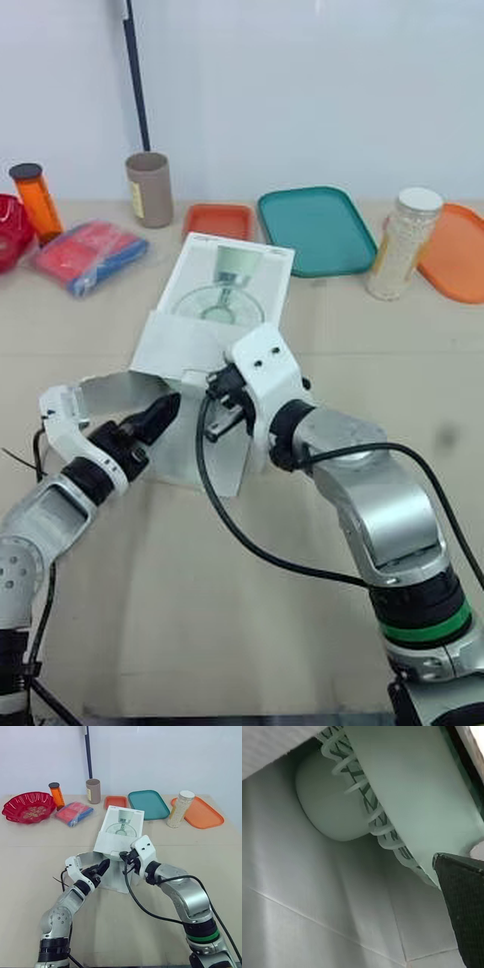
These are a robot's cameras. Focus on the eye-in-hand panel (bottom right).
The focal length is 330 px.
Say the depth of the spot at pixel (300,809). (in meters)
0.189 m

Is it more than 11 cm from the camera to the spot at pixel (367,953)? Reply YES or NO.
YES

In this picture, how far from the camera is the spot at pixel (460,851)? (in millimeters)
111 mm

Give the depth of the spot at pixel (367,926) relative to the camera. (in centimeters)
19.4 cm

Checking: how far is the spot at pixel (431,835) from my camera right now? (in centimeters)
11.1 cm

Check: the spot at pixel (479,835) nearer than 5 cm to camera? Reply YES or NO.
NO

